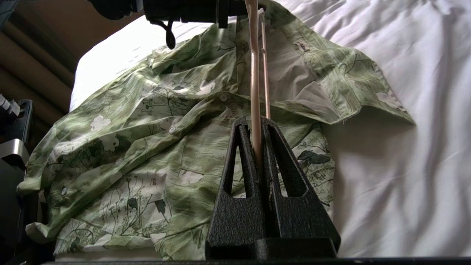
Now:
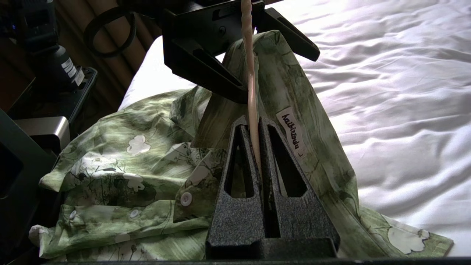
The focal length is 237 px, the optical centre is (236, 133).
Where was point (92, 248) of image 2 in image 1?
[93, 200]
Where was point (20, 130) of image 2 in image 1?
out of view
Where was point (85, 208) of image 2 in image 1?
[74, 180]
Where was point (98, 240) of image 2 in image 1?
[96, 189]
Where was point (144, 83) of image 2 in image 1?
[84, 89]
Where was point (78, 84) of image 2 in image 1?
[16, 114]
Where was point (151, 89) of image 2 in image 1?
[92, 90]
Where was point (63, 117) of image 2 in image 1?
[16, 139]
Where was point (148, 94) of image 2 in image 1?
[92, 93]
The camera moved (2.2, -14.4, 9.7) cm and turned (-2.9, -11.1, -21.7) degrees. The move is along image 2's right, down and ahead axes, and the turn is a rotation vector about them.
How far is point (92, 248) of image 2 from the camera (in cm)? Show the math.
Match in image 1: (93, 200)
Lens distortion: small
With the camera's turn undone = (93, 200) rotated by (2.9, 11.1, 21.7) degrees = (139, 138)
Shift in y = 138 − 248 = -110 px
Pixels from centre = 138 − 133 = 5 px
Depth = (focal length × move down − pixels from centre × move ahead) / shift = (237 × (-14.4) − 5 × 9.7) / (-110) = (-3412.8 − 48.5) / (-110) = -3461.3 / (-110) = 31.5 cm
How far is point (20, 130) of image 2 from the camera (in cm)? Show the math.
Match in image 1: out of view, so can't triangulate
Estimated depth ≈ 38.0 cm
